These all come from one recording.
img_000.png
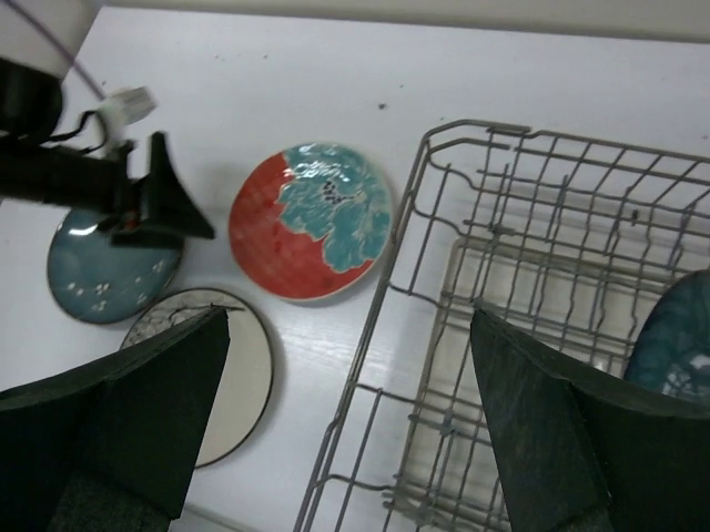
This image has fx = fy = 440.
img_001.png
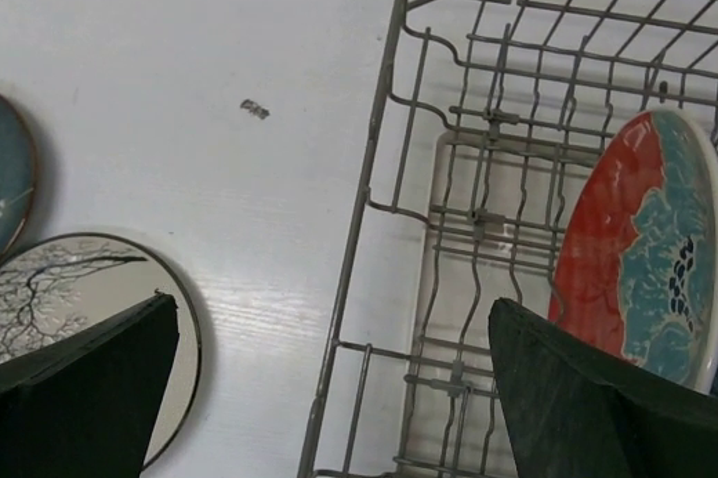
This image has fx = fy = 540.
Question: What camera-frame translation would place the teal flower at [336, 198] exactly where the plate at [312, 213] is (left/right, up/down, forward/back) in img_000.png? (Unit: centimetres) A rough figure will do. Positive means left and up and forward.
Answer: [+3, -2, +0]

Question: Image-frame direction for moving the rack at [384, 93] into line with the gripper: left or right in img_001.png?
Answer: left

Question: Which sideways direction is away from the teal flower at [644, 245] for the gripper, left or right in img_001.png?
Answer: left

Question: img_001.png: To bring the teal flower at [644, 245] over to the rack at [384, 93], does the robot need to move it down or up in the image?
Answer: up

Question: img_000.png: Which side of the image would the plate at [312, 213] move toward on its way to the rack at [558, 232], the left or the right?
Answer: right

